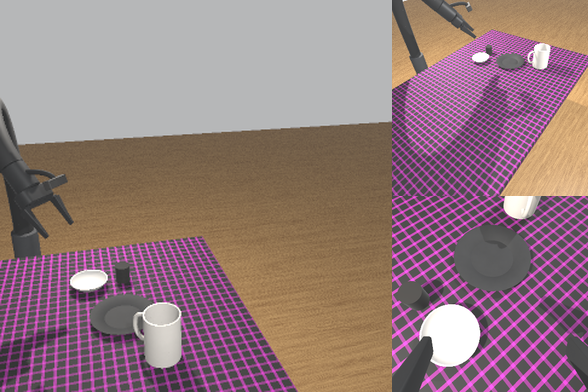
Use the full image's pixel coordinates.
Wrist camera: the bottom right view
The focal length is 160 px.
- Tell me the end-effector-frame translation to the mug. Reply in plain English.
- Move 7.0 cm right, 12.5 cm up and 32.1 cm forward.
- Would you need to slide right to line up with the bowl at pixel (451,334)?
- No
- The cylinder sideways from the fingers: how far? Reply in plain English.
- Roughly 13.2 cm left for the cylinder.
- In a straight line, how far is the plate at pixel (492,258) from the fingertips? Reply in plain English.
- Around 27.6 cm, I'd say.
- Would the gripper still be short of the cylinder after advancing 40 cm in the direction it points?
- No
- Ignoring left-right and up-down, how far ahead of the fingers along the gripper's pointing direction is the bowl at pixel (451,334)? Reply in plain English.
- About 16.2 cm.
